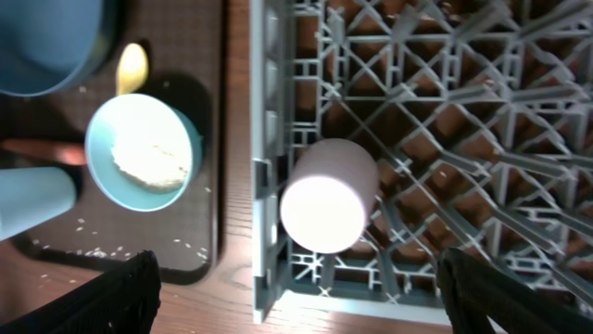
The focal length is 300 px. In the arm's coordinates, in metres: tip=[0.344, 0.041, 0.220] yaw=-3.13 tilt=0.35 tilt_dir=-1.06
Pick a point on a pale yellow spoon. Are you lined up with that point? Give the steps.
Pale yellow spoon: at (132, 66)
Going straight down, the gripper lands at: (320, 201)
Offset right in the picture ≈ -0.217 m
Offset up in the picture ≈ 0.112 m
Picture right, in the arm's axes = (cos(yaw), sin(yaw)) = (cos(-3.13), sin(-3.13)) = (-1.000, -0.012)
Picture up, in the arm's axes = (-sin(yaw), cos(yaw)) = (0.012, -1.000)
Move = offset right × picture right + offset up × picture up = -0.217 × (-1.000, -0.012) + 0.112 × (0.012, -1.000) = (0.218, -0.109) m
Target = tip + move = (0.344, 0.041) + (0.218, -0.109) = (0.562, -0.068) m
Distance to move = √(0.218² + (-0.109)²) = 0.244 m
Lined up (within 0.02 m)? 0.244 ≥ 0.02, so no
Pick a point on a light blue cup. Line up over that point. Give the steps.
Light blue cup: at (131, 108)
Going straight down, the gripper lands at: (320, 201)
Offset right in the picture ≈ -0.203 m
Offset up in the picture ≈ 0.065 m
Picture right, in the arm's axes = (cos(yaw), sin(yaw)) = (cos(-3.13), sin(-3.13)) = (-1.000, -0.012)
Picture up, in the arm's axes = (-sin(yaw), cos(yaw)) = (0.012, -1.000)
Move = offset right × picture right + offset up × picture up = -0.203 × (-1.000, -0.012) + 0.065 × (0.012, -1.000) = (0.204, -0.063) m
Target = tip + move = (0.344, 0.041) + (0.204, -0.063) = (0.548, -0.022) m
Distance to move = √(0.204² + (-0.063)²) = 0.214 m
Lined up before the move (within 0.02 m)? 0.214 ≥ 0.02, so no
